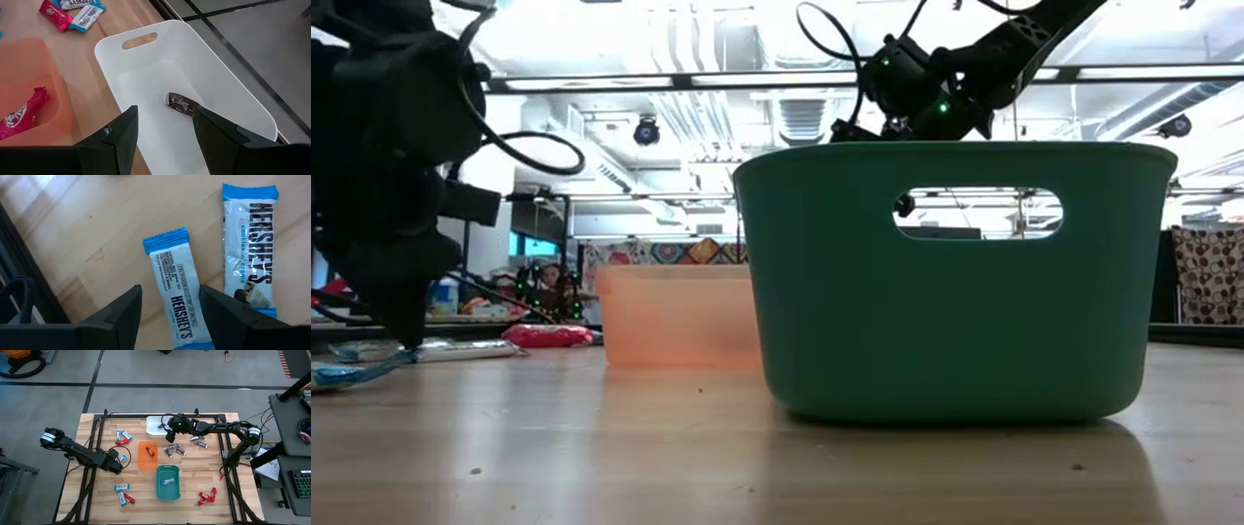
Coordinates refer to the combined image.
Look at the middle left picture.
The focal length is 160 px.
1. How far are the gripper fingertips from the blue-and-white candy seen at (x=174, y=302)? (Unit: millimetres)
9 mm.
